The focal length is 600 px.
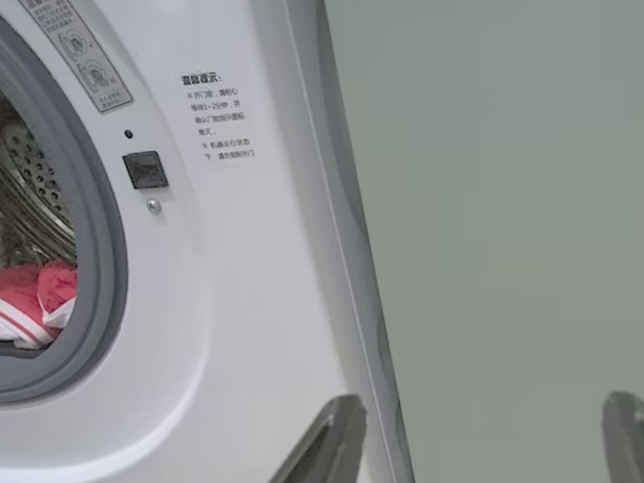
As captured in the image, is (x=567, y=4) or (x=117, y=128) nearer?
(x=567, y=4)

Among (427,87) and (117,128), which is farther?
(117,128)

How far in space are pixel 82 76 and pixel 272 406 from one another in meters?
0.244

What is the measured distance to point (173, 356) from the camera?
1.597 ft

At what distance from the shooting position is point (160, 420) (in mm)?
513

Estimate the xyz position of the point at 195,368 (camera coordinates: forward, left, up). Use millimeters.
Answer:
(478, 95, -98)

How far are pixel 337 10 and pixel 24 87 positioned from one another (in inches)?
8.00

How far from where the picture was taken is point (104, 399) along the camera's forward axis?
0.527 meters

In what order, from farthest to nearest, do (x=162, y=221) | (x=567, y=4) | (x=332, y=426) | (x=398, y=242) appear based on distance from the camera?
(x=162, y=221) → (x=398, y=242) → (x=567, y=4) → (x=332, y=426)

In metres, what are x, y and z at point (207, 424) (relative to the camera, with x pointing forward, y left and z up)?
(0.483, 0.090, -0.144)

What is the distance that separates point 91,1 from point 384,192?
192 mm

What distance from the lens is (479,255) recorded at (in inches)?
15.30

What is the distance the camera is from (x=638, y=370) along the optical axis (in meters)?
0.386

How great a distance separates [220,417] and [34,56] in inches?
10.30

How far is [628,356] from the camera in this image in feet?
1.261

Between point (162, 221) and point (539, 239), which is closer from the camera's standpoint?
point (539, 239)

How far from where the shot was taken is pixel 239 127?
1.267 feet

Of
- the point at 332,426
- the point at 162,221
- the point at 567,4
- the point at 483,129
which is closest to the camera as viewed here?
the point at 332,426

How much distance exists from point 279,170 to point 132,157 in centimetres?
10.3

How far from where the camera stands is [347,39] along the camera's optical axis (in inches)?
14.38

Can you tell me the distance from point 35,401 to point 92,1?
0.329 m

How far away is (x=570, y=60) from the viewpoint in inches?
13.15

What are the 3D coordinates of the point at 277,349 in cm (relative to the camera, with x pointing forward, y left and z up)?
(43.9, 3.2, -7.7)
